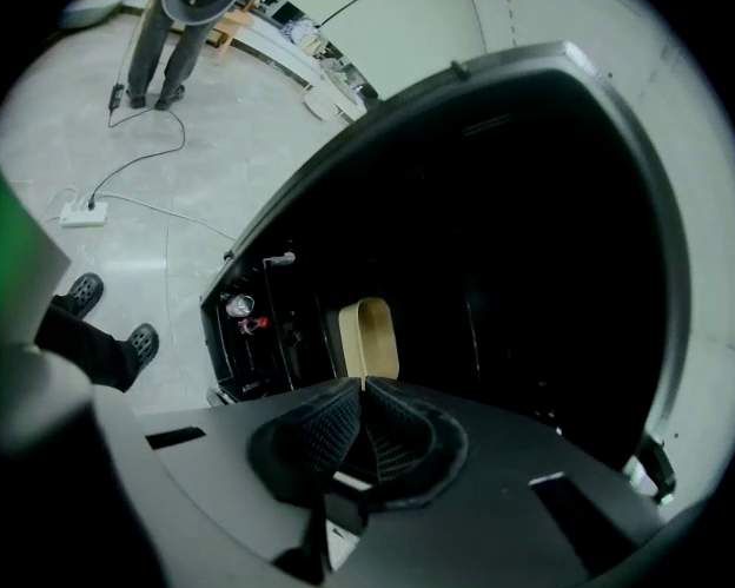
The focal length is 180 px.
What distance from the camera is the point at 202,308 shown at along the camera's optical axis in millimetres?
539

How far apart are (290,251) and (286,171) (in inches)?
49.93

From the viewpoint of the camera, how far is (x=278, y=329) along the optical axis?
0.276 meters

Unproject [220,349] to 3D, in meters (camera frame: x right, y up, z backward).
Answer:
(-0.571, -0.220, -0.563)

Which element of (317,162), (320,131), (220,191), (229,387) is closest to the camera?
(317,162)

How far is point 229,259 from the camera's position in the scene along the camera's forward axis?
0.307 m

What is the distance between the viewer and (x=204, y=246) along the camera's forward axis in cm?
62.4

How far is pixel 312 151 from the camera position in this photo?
1398 mm

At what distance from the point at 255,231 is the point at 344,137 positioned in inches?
7.07

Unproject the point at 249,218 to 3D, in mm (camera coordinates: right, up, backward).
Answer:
(-657, 416, -832)

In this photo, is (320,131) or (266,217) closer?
(266,217)

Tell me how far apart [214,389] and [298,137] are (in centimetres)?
199.1

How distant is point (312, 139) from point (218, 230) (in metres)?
1.485

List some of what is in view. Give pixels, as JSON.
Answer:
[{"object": "open black mini fridge", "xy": [521, 228]}]

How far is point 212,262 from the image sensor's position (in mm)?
649

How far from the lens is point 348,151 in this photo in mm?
125

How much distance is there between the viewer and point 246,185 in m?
0.835

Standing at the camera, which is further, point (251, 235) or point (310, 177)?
point (251, 235)
